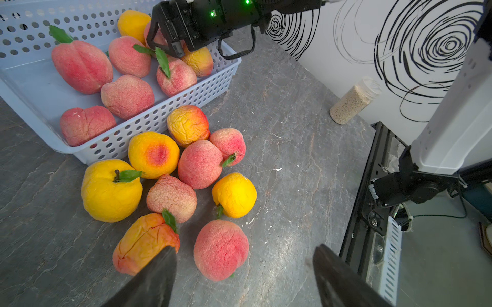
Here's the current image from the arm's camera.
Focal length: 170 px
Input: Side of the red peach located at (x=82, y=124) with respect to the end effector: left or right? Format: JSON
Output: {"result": "left"}
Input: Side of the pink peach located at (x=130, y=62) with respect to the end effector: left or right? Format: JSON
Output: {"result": "left"}
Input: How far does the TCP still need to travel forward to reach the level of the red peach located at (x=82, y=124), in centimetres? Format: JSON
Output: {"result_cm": 16.4}
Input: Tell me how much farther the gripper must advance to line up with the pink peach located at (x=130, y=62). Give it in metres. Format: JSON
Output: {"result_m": 0.292}
